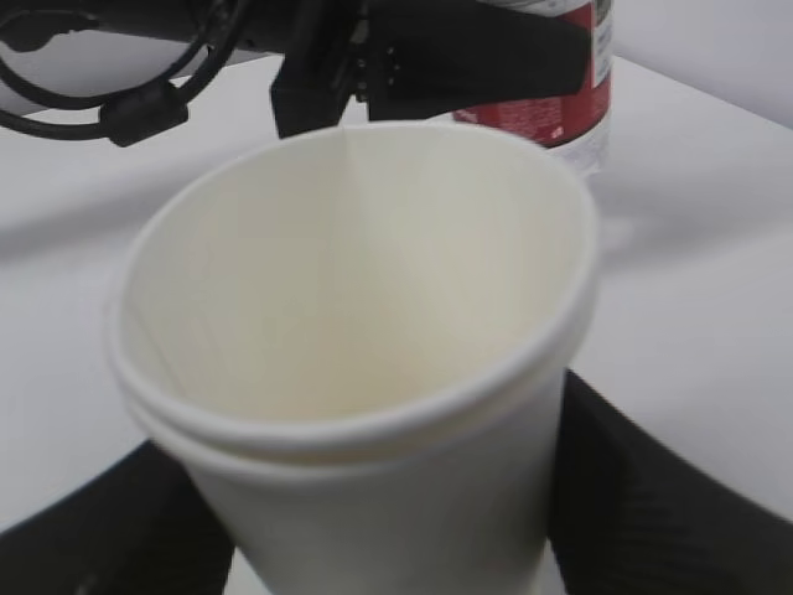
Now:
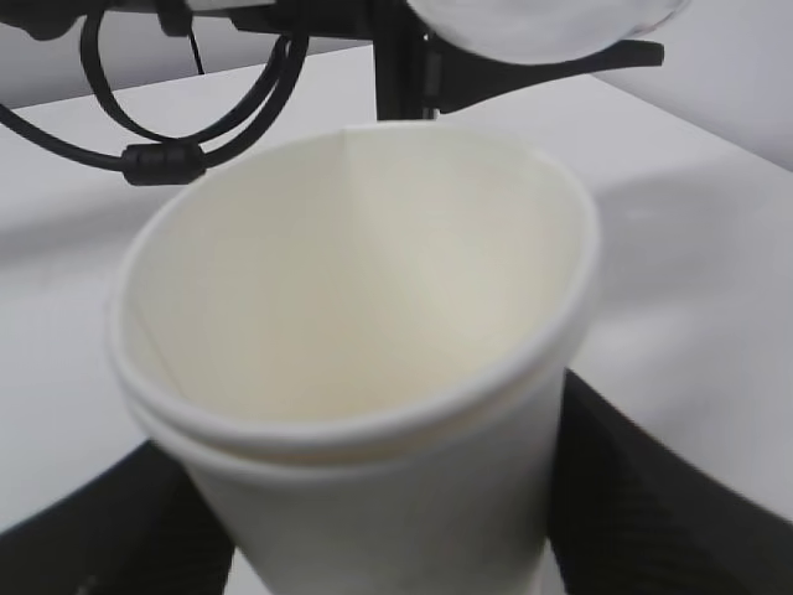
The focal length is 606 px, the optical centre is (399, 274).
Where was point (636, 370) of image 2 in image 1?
[618, 321]
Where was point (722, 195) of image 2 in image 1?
[715, 153]
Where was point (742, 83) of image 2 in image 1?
[738, 42]
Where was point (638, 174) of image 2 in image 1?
[633, 137]
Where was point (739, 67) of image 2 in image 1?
[733, 26]
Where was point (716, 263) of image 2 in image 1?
[705, 218]
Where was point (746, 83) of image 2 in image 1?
[741, 42]
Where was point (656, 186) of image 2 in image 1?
[649, 148]
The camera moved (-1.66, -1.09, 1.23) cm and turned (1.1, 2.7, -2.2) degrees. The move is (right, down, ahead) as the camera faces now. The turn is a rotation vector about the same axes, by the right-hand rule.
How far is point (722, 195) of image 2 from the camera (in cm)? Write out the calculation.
Same point in image 1: (715, 153)
Lens distortion: small
With the camera's turn undone = (715, 153) rotated by (-1.1, -2.7, 2.2) degrees = (683, 179)
Disparity in x = 683 - 722 = -39 px
Pixels from centre = 683 - 399 = 284 px
Depth = (focal length × move right - pixels from centre × move ahead) / disparity = (606 × (-1.66) - 284 × 1.23) / (-39) = (-1005.96 - 349.32) / (-39) = -1355.28 / (-39) = 34.8 cm
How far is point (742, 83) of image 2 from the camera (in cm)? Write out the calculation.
Same point in image 1: (738, 42)
Lens distortion: small
With the camera's turn undone = (738, 42) rotated by (-1.1, -2.7, 2.2) degrees = (707, 73)
Disparity in x = 707 - 742 = -35 px
Pixels from centre = 707 - 399 = 308 px
Depth = (focal length × move right - pixels from centre × move ahead) / disparity = (606 × (-1.66) - 308 × 1.23) / (-35) = (-1005.96 - 378.84) / (-35) = -1384.8 / (-35) = 39.6 cm
